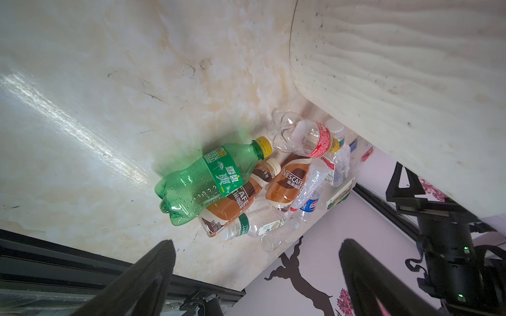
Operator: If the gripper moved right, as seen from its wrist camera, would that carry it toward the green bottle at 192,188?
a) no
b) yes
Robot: a) no
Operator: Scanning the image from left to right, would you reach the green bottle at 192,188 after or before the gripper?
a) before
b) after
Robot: a) before
